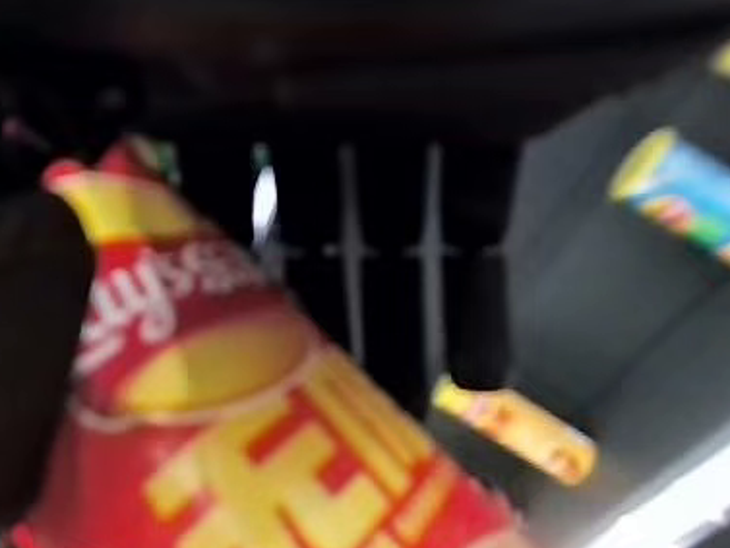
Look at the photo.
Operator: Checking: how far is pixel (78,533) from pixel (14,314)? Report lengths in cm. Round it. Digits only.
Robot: 3
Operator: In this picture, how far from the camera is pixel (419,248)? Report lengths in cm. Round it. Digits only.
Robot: 12
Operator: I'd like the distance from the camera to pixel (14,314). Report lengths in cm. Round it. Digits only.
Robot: 6
